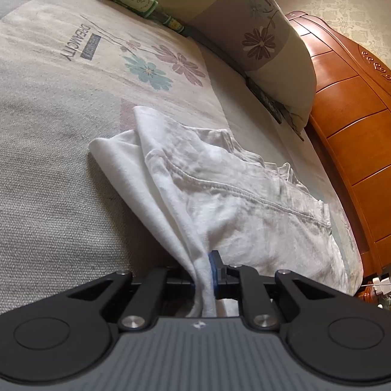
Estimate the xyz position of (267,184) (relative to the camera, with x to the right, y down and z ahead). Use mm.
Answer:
(91, -14, 277)

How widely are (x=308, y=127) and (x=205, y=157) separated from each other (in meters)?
0.99

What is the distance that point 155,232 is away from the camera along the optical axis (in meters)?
0.12

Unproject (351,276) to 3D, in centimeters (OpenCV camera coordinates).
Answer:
(42.8, 21.8, 47.5)

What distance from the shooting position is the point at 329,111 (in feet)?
2.98

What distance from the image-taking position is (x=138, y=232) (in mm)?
139

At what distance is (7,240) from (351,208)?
1.01 metres

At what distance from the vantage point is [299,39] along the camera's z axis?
56.3 cm

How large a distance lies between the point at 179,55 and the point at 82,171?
331 millimetres

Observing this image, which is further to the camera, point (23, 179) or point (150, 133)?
point (150, 133)

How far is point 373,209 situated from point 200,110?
84.7 centimetres

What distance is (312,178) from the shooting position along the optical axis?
573 millimetres

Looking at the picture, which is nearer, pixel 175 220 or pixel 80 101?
pixel 175 220

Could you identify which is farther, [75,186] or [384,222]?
[384,222]

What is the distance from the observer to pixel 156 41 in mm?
322

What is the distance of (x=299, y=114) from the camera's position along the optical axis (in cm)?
70.2

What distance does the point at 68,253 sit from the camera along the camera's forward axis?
102 millimetres
